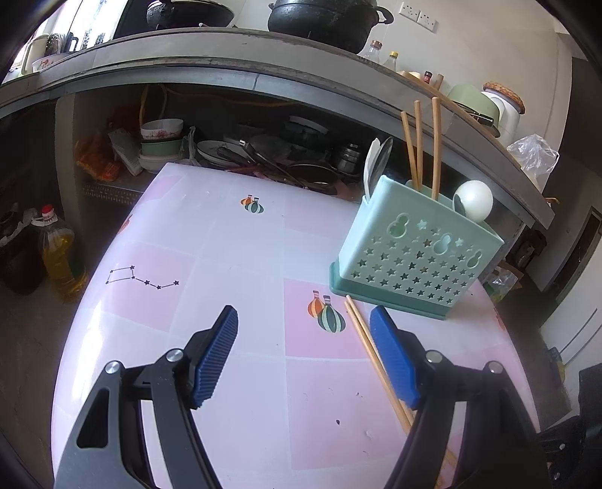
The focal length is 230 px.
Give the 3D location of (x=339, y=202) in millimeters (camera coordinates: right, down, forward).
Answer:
(81, -110, 483)

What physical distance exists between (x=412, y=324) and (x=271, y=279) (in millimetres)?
184

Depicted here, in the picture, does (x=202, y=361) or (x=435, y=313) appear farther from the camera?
(x=435, y=313)

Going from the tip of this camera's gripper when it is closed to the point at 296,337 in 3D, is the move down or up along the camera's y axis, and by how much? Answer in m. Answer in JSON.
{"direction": "down", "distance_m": 0.043}

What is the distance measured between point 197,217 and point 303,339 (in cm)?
21.5

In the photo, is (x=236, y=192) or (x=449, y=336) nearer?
(x=449, y=336)

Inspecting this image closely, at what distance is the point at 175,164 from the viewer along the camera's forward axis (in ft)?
1.369

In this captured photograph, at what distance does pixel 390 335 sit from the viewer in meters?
0.090

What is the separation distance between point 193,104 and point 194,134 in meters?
0.328

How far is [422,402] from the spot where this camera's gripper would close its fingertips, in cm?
8.6

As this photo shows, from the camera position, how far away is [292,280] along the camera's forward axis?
0.863 ft

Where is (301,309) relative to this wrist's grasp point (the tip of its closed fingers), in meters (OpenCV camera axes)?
(0.001, 0.023, 0.102)

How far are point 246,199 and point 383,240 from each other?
0.243m

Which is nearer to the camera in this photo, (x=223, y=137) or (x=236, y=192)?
(x=236, y=192)

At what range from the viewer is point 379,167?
0.714 feet

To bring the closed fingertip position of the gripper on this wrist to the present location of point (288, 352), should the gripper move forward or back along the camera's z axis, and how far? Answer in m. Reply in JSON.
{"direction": "forward", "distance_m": 0.059}

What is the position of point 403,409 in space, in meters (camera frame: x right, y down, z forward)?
(0.094, 0.144, 0.162)

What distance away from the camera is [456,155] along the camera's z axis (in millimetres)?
401

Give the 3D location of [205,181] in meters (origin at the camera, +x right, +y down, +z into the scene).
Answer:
(-0.172, -0.129, 0.380)

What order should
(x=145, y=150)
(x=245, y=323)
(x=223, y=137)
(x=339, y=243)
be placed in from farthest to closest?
(x=223, y=137), (x=145, y=150), (x=339, y=243), (x=245, y=323)

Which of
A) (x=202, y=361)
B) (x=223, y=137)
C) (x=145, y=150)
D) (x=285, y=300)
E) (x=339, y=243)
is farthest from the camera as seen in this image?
(x=223, y=137)

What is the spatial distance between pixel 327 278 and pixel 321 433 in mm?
183

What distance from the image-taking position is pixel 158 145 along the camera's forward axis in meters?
0.546

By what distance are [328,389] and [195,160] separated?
0.637 meters

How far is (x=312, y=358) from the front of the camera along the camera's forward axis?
0.626ft

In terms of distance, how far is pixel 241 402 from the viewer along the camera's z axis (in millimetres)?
141

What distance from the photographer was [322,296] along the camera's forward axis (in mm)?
257
